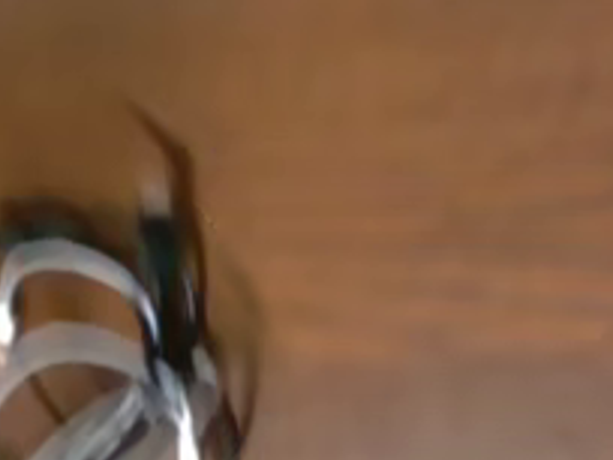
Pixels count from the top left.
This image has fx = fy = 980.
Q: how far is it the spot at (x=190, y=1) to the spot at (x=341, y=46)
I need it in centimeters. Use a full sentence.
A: The spot at (x=190, y=1) and the spot at (x=341, y=46) are 7.4 centimeters apart.
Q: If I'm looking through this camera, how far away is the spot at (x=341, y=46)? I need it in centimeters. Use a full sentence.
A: In this image, the depth of the spot at (x=341, y=46) is roughly 39.6 centimeters.
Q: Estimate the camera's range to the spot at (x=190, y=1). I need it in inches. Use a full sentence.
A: The spot at (x=190, y=1) appears at a camera distance of 16.7 inches.
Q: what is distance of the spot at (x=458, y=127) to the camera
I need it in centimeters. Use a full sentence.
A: From the lens, the spot at (x=458, y=127) is about 37.4 centimeters away.
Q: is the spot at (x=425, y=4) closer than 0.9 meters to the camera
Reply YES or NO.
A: YES
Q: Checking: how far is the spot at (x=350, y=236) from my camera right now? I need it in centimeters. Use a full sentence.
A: From the viewpoint of this photo, the spot at (x=350, y=236) is 38.5 centimeters away.
